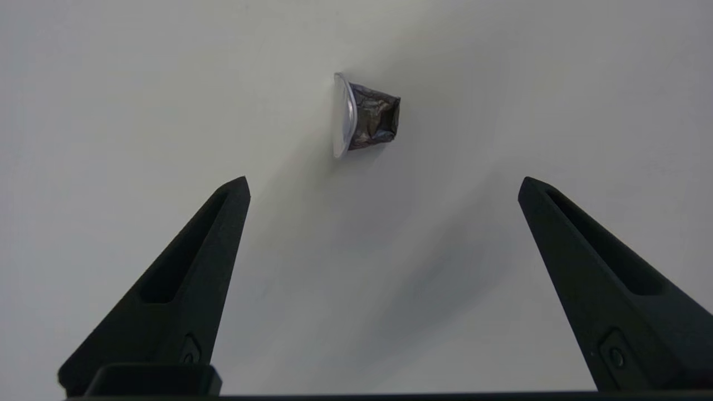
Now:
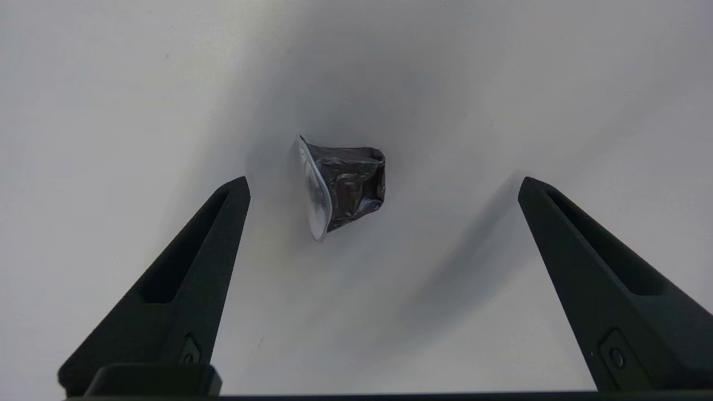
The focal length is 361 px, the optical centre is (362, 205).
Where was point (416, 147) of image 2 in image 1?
[424, 101]
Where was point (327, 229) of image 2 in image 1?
[348, 147]
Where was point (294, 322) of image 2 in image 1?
[302, 266]
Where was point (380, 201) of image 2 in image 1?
[393, 134]
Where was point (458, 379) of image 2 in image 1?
[446, 353]
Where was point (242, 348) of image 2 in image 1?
[249, 292]
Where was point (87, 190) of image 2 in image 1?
[155, 113]
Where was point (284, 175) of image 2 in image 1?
[317, 115]
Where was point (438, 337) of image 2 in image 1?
[430, 299]
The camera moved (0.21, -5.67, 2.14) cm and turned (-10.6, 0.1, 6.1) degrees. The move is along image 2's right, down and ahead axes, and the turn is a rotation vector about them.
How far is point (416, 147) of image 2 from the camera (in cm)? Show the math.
Same point in image 1: (424, 101)
Lens distortion: small
Corrected for the turn = (424, 101) rotated by (10.6, -0.1, -6.1) degrees = (412, 17)
Parallax in y = 17 - 147 = -130 px
Pixels from centre = 17 - 205 = -188 px
Depth = (focal length × move down - pixels from centre × move ahead) / parallax = (361 × (-5.67) - (-188) × 2.14) / (-130) = (-2046.87 - (-402.32)) / (-130) = -1644.55 / (-130) = 12.7 cm
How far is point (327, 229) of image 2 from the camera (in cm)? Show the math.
Same point in image 1: (348, 147)
Lens distortion: small
Corrected for the turn = (348, 147) rotated by (10.6, -0.1, -6.1) degrees = (337, 78)
Parallax in y = 78 - 229 = -151 px
Pixels from centre = 78 - 205 = -127 px
Depth = (focal length × move down - pixels from centre × move ahead) / parallax = (361 × (-5.67) - (-127) × 2.14) / (-151) = (-2046.87 - (-271.78)) / (-151) = -1775.09 / (-151) = 11.8 cm
